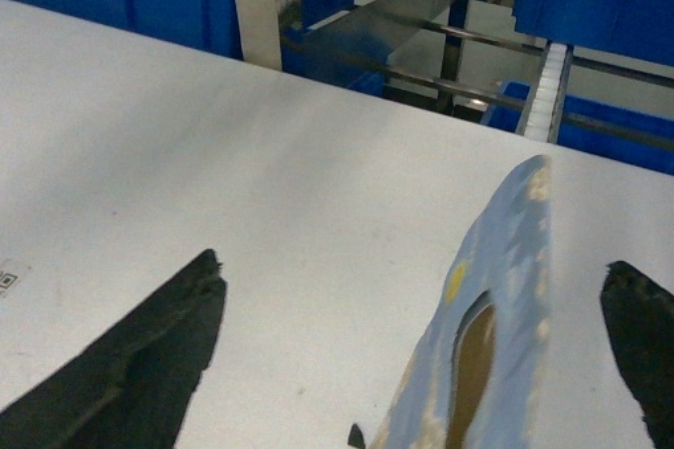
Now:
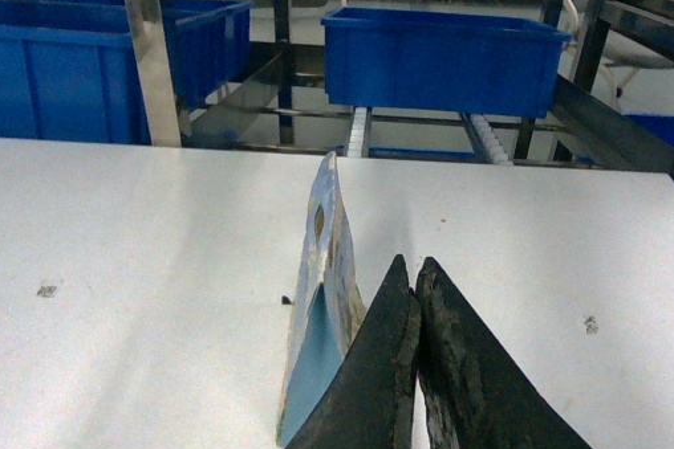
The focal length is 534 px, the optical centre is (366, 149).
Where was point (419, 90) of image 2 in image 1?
[655, 34]
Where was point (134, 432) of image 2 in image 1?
out of view
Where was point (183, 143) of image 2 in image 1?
[285, 65]
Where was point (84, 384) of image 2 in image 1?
out of view
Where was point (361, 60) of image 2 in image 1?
out of view
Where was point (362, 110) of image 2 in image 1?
[560, 48]
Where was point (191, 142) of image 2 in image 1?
[303, 62]
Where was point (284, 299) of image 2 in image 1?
[354, 436]
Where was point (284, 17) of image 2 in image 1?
out of view
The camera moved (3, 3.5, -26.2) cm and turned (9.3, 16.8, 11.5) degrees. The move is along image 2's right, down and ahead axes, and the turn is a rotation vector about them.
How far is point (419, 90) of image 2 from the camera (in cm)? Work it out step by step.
In image 1: (655, 34)
Lens distortion: small
Corrected for the turn = (655, 34) rotated by (-9.3, -16.8, -11.5) degrees = (456, 95)
Shift in x = 456 − 419 = 37 px
Pixels from centre = 456 − 366 = 90 px
Depth = (focal length × move right − pixels from centre × move ahead) / shift = (534 × 3 − 90 × (-26.2)) / 37 = (1602 − (-2358)) / 37 = 3960 / 37 = 107.0 cm
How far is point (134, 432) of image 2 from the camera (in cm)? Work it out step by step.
In image 1: out of view, so can't triangulate
Depth ≈ 36.5 cm
